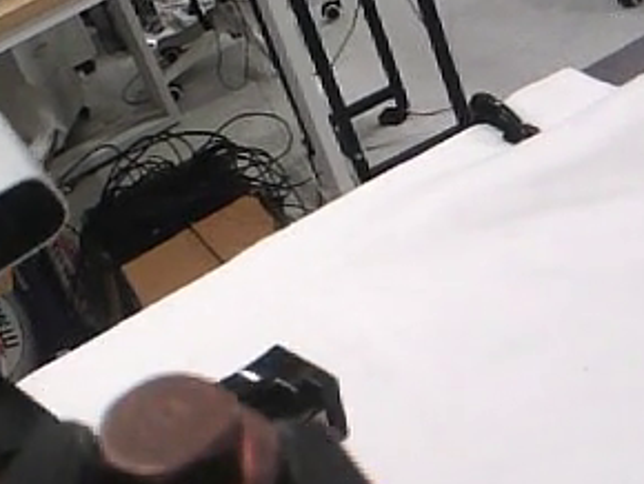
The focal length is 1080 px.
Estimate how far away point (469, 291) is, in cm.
63.7
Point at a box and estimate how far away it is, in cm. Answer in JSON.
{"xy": [236, 227], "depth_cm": 206.0}
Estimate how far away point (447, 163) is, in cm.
77.4
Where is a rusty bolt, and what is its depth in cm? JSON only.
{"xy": [187, 454], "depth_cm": 10.4}
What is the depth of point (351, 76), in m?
2.790
